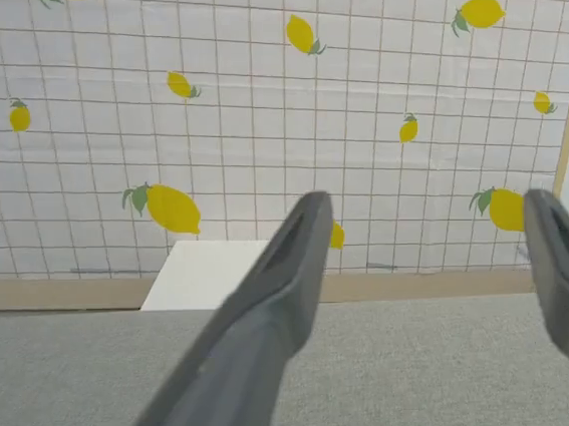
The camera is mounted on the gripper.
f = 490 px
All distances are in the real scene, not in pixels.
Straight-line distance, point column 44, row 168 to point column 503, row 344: seventy-nine centimetres.
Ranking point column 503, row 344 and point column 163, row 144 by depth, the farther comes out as point column 163, row 144.
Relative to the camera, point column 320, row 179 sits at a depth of eighty-seven centimetres.
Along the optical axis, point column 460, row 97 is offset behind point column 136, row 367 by forty-three centimetres.
